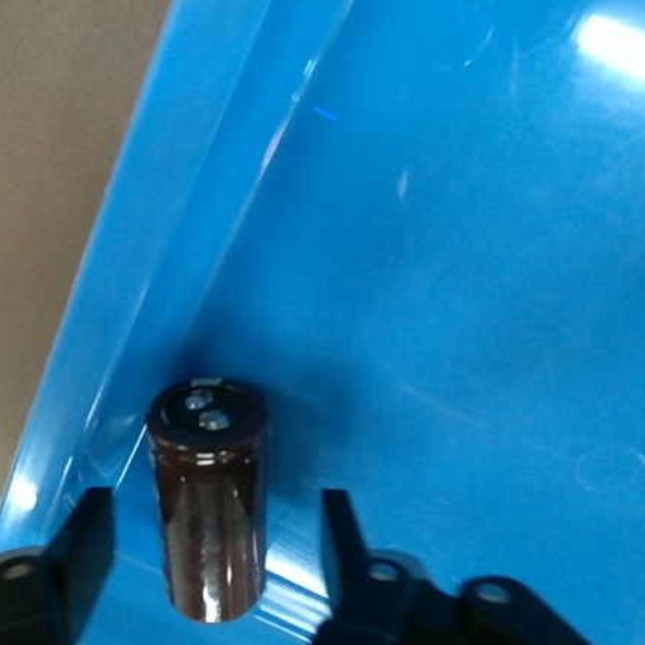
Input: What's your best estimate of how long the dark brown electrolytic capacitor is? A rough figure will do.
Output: ~0.06 meters.
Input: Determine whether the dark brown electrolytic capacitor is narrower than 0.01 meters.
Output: Nope.
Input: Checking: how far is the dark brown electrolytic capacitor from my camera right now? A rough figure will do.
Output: ~0.13 meters.
